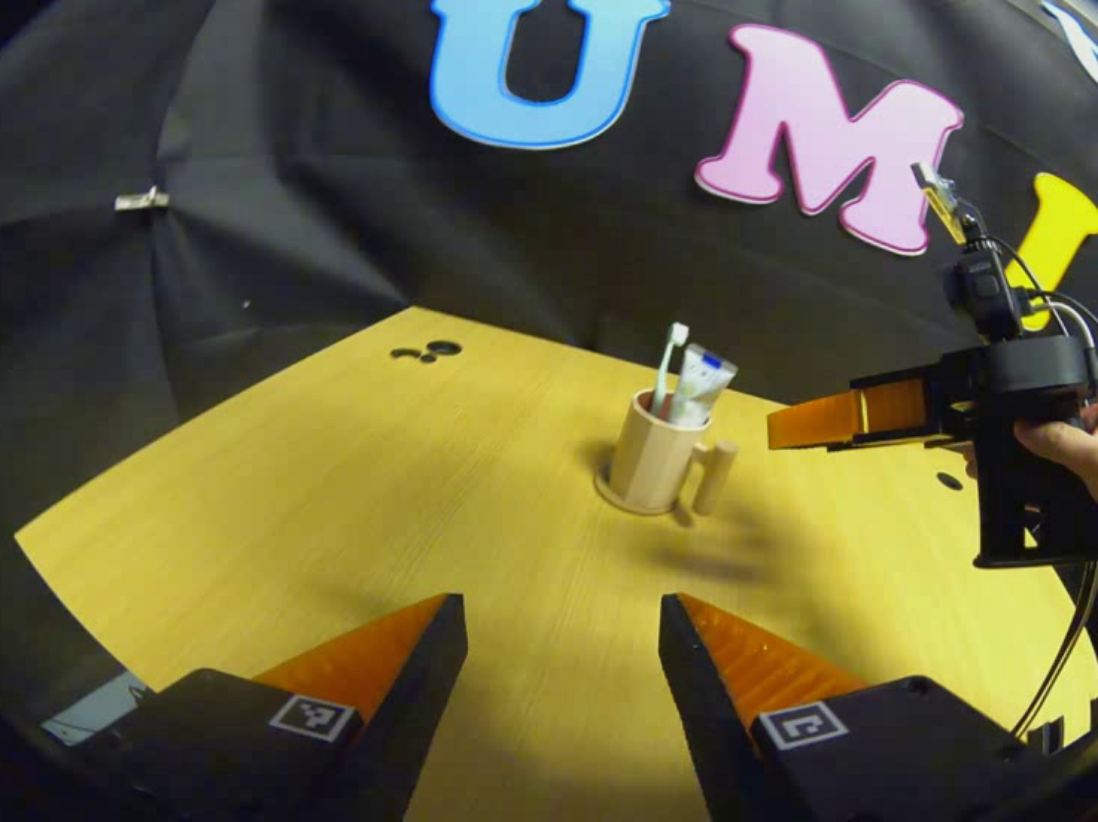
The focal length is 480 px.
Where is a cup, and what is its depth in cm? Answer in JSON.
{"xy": [656, 450], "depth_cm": 41.4}
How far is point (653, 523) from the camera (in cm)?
43.3
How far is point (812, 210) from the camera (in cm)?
54.8
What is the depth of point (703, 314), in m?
0.69
